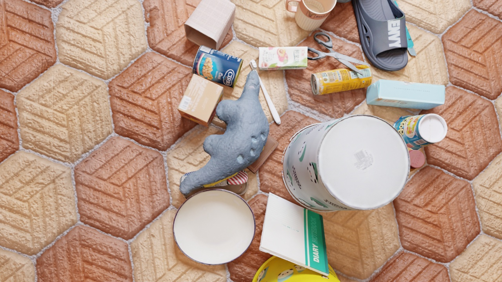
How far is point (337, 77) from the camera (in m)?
0.89
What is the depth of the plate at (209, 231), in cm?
85.0
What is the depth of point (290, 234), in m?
0.80
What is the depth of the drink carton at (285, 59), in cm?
91.2
